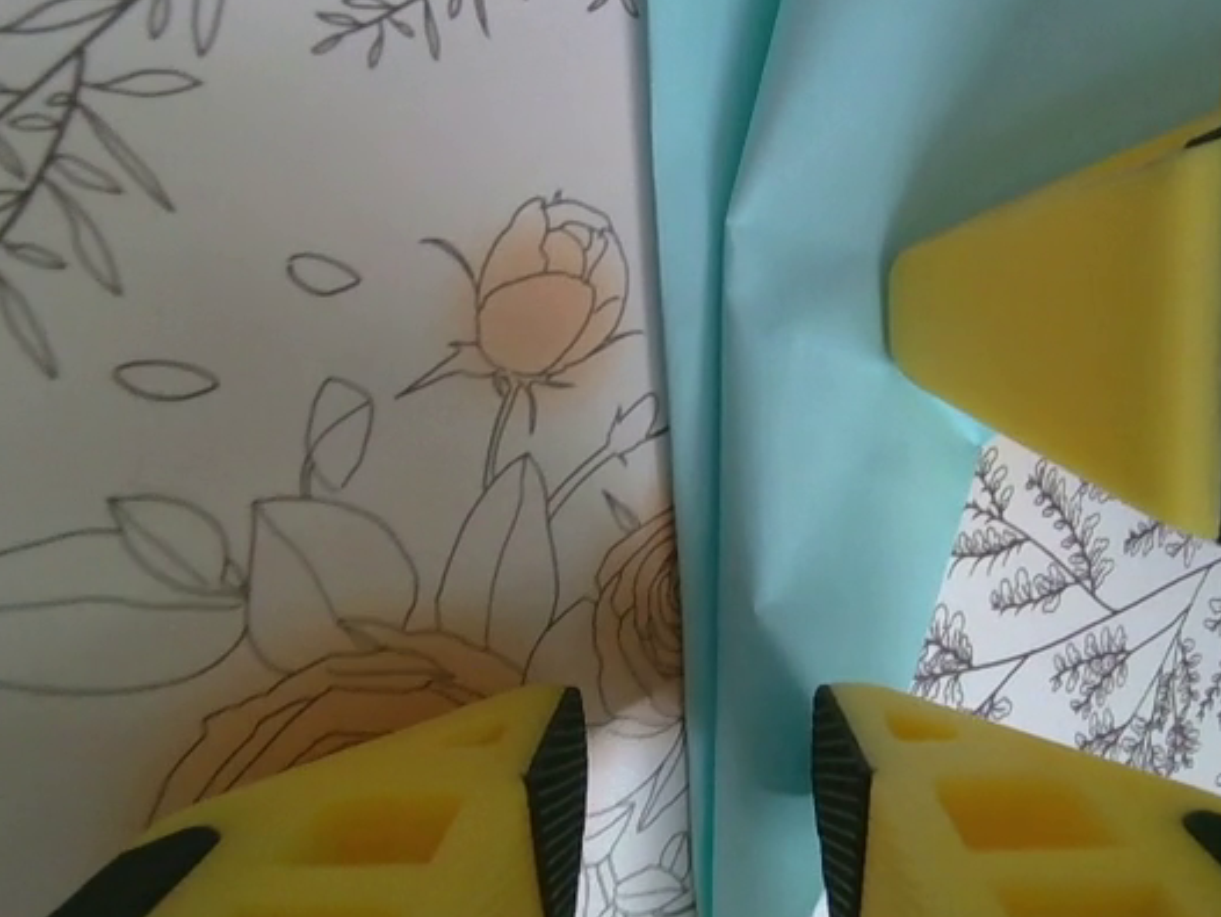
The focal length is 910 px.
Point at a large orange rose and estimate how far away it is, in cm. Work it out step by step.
Pixel: (637, 611)
Edges: (638, 528), (638, 723)
Size in the image = 723 - 528 = 195 px
Physical size ≈ 2.2 cm
Distance = focal length * physical size / size in the image = 910 * 2.2 / 195 = 10.3 cm
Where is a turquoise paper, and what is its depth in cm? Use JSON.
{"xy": [1003, 8], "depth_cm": 9.4}
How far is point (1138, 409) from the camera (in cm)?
8.0
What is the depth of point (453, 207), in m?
0.087
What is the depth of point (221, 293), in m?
0.077
